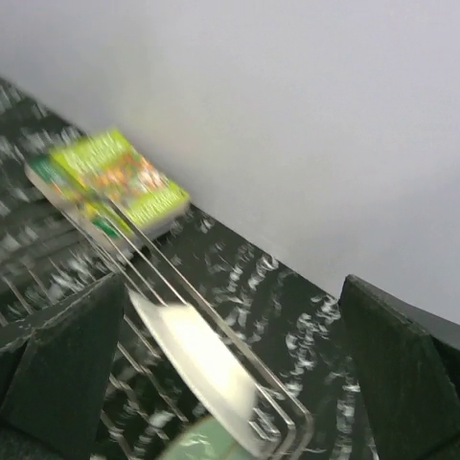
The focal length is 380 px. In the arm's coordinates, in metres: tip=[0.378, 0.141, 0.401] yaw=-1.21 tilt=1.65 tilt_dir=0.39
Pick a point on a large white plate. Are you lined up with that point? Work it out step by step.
Large white plate: pixel (212, 371)
Where the gripper would land if lowered vertically: below the picture
Offset right in the picture ≈ 0.035 m
Offset up in the picture ≈ 0.050 m
Picture right, in the arm's axes = (cos(yaw), sin(yaw)) = (cos(-1.21), sin(-1.21)) = (0.353, -0.936)
Picture up, in the arm's axes = (-sin(yaw), cos(yaw)) = (0.936, 0.353)
Move = offset right × picture right + offset up × picture up = 0.035 × (0.353, -0.936) + 0.050 × (0.936, 0.353) = (0.059, -0.015) m
Target = tip + move = (0.378, 0.141) + (0.059, -0.015) = (0.437, 0.126) m
Length of the move = √(0.059² + (-0.015)²) = 0.061 m
Lined up (within 0.02 m)? 0.061 ≥ 0.02, so no
